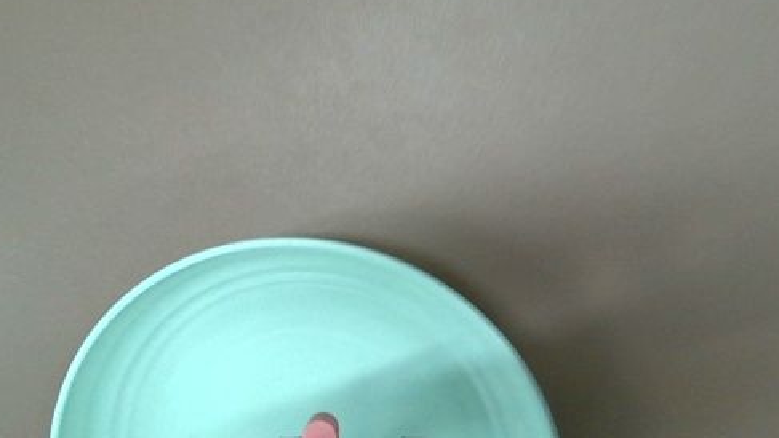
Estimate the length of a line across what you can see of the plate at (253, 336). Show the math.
Actual size: about 17.7 cm
Edges: (59, 395), (534, 385)
Size in pixels = sqrt((534 - 59)^2 + (395 - 385)^2) = 475 px
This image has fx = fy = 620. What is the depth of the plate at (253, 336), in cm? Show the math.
Distance = focal length * actual size / size in pixels = 620 * 17.7 / 475 = 23.1 cm
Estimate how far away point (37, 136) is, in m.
0.25
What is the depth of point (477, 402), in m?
0.24
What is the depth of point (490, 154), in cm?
23.5
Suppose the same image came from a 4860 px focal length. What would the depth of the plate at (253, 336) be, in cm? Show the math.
Distance = focal length * actual size / size in pixels = 4860 * 17.7 / 475 = 181.1 cm
